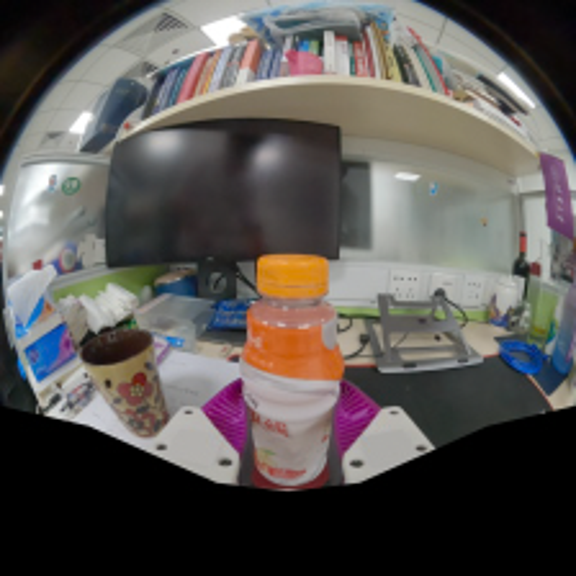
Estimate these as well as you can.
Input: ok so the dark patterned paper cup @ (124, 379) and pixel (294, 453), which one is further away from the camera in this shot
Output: The dark patterned paper cup @ (124, 379)
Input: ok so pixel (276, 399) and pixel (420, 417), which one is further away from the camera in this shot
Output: Pixel (420, 417)
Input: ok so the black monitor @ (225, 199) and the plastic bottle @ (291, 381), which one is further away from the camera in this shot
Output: The black monitor
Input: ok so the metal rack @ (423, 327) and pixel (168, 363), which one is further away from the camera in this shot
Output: The metal rack @ (423, 327)
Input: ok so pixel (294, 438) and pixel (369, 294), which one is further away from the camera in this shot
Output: Pixel (369, 294)
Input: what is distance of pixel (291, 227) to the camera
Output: About 46.4 centimetres
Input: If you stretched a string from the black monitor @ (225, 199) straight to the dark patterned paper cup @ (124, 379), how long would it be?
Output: About 38.9 centimetres
